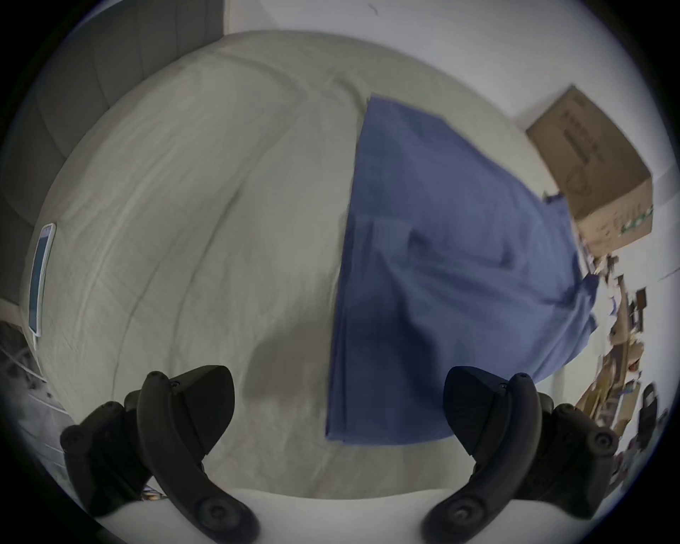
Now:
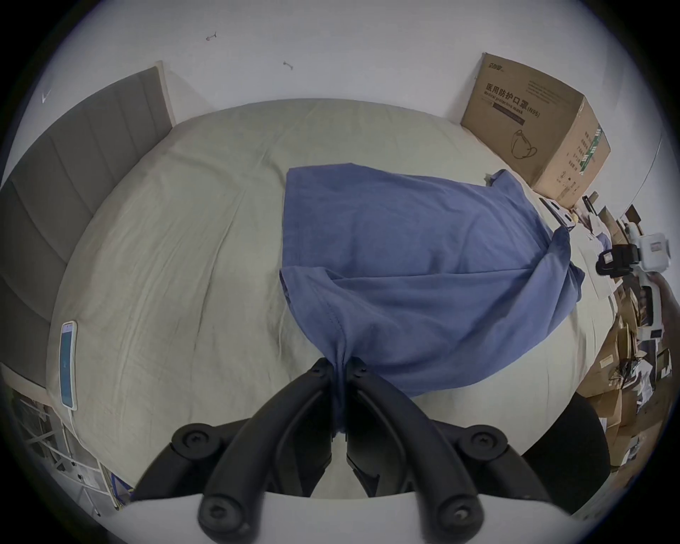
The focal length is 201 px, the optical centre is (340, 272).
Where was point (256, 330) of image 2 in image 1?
[297, 272]
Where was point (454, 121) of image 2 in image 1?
[521, 126]
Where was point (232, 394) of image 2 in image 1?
[239, 361]
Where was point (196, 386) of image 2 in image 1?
[185, 337]
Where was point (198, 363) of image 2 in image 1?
[193, 303]
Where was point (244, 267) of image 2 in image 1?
[296, 181]
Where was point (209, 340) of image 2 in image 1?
[219, 271]
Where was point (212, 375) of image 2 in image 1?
[213, 327]
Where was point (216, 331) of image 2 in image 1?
[234, 260]
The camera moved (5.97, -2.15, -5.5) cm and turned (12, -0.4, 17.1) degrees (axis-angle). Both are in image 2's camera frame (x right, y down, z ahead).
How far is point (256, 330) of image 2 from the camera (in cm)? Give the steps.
In image 1: (297, 272)
Lens distortion: too large to triangulate
Depth ~ 17.9 cm
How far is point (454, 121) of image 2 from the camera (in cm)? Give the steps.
In image 1: (521, 126)
Lens distortion: too large to triangulate
Depth ~ 79.4 cm
